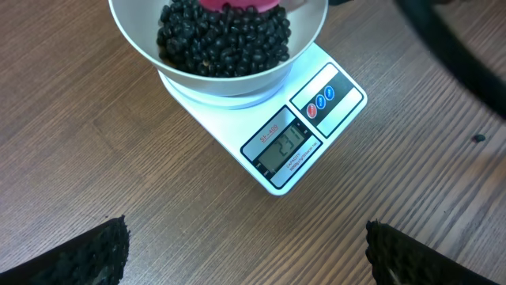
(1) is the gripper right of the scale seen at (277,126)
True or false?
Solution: False
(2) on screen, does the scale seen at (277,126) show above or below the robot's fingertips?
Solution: The scale seen at (277,126) appears above the robot's fingertips in the picture.
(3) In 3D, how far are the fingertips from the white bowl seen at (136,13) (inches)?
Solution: 7.9 inches away.
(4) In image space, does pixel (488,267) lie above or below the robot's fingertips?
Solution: Pixel (488,267) appears below the robot's fingertips in the image.
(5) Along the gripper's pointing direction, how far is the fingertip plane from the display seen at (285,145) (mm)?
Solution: That'd be 160 millimetres.
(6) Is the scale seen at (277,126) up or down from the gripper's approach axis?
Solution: It's down.
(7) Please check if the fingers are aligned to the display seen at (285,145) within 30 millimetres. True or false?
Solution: False
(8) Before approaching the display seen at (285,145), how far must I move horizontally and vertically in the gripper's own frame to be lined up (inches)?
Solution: Go 1.3 inches right and 1.7 inches down.
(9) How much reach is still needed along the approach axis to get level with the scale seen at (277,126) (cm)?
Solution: 16.9 centimetres along the approach axis.
